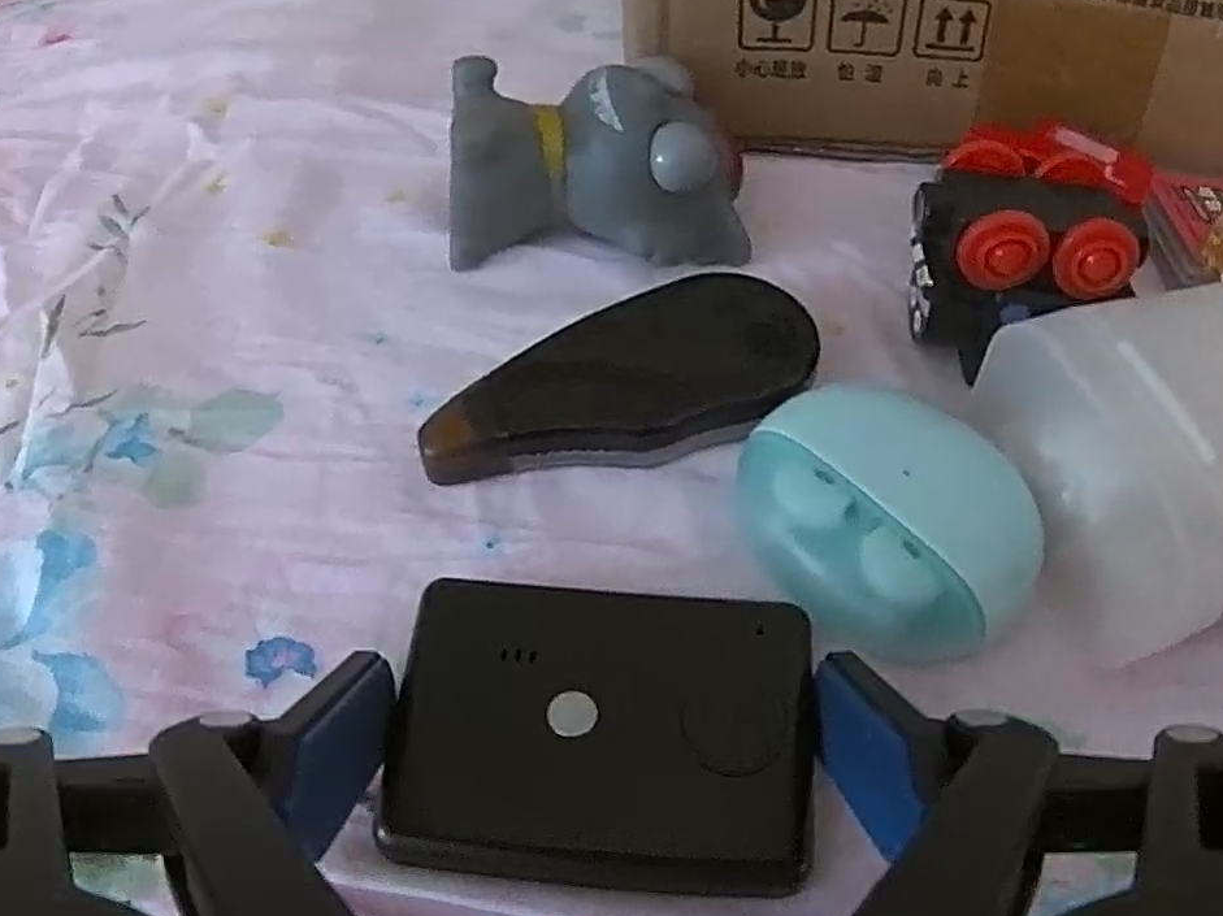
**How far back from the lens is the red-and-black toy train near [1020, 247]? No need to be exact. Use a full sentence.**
From where the picture was taken, the red-and-black toy train near [1020, 247] is about 17 centimetres away.

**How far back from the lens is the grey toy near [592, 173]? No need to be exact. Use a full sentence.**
From where the picture was taken, the grey toy near [592, 173] is about 21 centimetres away.

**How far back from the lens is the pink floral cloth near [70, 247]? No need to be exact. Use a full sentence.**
From where the picture was taken, the pink floral cloth near [70, 247] is about 23 centimetres away.

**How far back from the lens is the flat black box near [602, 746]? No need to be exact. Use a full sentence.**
From where the picture was taken, the flat black box near [602, 746] is about 14 centimetres away.

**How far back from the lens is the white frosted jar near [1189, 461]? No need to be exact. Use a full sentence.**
From where the picture was taken, the white frosted jar near [1189, 461] is about 14 centimetres away.

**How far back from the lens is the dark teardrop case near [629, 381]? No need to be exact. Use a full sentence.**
From where the picture was taken, the dark teardrop case near [629, 381] is about 19 centimetres away.

